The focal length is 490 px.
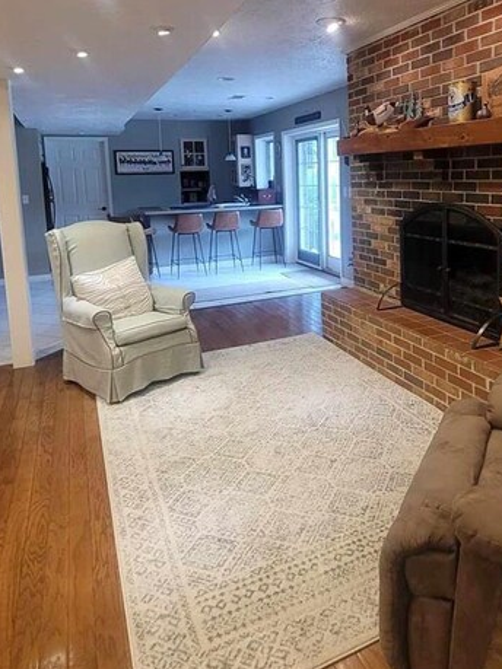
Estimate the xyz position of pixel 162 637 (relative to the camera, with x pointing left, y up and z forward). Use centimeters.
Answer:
(24, -87, 174)

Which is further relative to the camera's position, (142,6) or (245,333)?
(245,333)

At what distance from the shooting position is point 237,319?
488 cm

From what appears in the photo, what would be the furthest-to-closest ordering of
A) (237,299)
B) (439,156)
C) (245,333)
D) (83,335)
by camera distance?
1. (237,299)
2. (245,333)
3. (83,335)
4. (439,156)

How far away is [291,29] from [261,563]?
3037mm

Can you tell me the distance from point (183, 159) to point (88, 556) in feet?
23.5

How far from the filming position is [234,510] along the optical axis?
2241 mm

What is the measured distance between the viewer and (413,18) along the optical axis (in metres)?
2.74

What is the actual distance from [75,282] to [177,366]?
927 mm

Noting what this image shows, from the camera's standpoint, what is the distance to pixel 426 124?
9.01 ft

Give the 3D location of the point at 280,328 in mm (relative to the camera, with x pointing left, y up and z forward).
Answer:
(-292, 105, 4504)

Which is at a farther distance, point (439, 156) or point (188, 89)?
point (188, 89)

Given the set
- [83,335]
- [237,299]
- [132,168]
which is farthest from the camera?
[132,168]

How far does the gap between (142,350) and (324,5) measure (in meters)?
2.40

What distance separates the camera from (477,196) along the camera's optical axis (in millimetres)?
2632

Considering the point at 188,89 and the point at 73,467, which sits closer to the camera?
the point at 73,467

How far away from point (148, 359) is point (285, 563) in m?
1.76

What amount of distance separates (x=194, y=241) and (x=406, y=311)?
4.91 m

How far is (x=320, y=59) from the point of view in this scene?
381cm

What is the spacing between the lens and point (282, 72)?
429cm

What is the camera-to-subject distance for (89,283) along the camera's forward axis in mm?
3544

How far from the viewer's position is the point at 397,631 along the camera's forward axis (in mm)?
1424

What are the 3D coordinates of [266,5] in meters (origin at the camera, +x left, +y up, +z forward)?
(-0.08, 1.90, 2.53)
